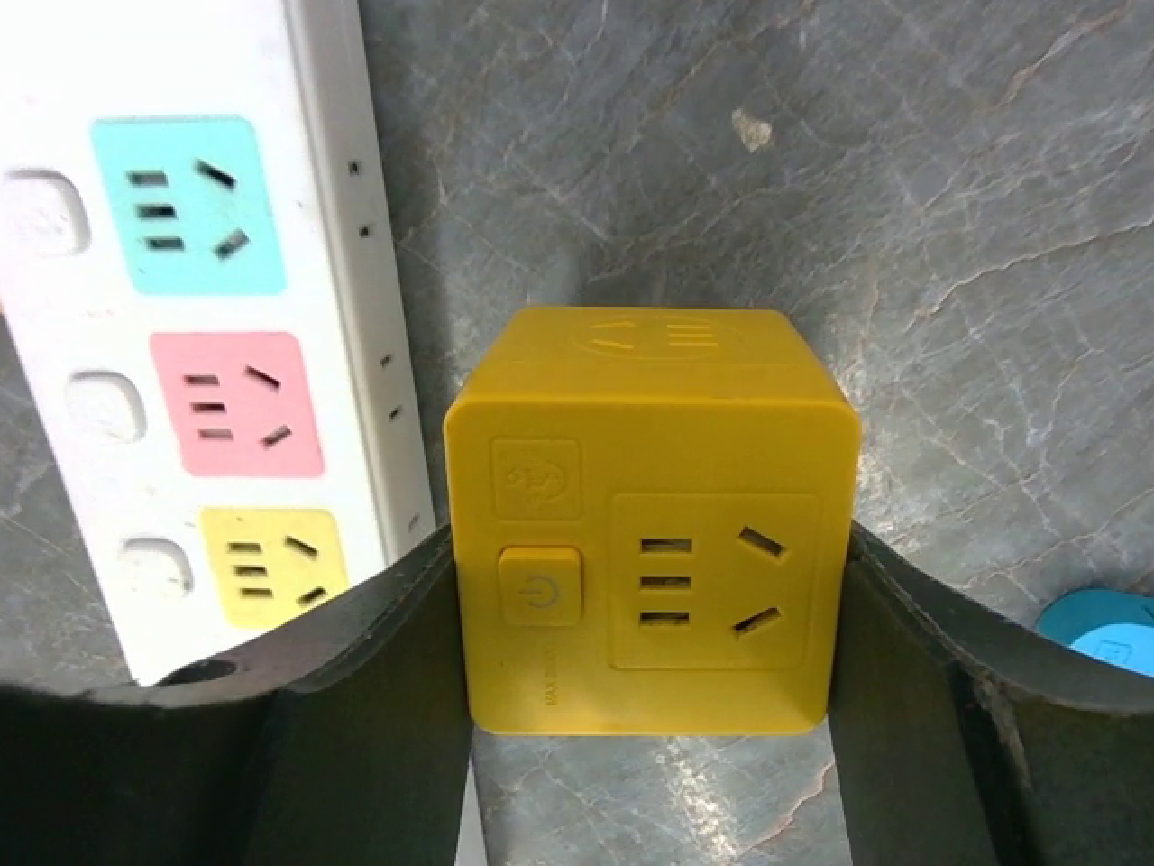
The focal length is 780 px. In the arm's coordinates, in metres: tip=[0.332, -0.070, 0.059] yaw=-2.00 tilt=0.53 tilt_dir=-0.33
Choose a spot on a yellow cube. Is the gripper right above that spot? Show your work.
Yellow cube: pixel (653, 433)
Spot straight below the gripper: (655, 523)
Error right in the image: about 0.001 m
Error up in the image: about 0.030 m
Image right, in the arm's axes = (cos(yaw), sin(yaw)) = (cos(-2.00), sin(-2.00)) = (-0.416, -0.909)
Image up, in the arm's axes = (-sin(yaw), cos(yaw)) = (0.909, -0.416)
Move = error right * image right + error up * image up = 0.001 * (-0.416, -0.909) + 0.030 * (0.909, -0.416) = (0.027, -0.013) m
Goal = tip + move = (0.332, -0.070) + (0.027, -0.013) = (0.359, -0.083) m
Distance to move = sqrt(0.027^2 + (-0.013)^2) = 0.030 m
Lined up (within 0.02 m)? 0.030 >= 0.02, so no
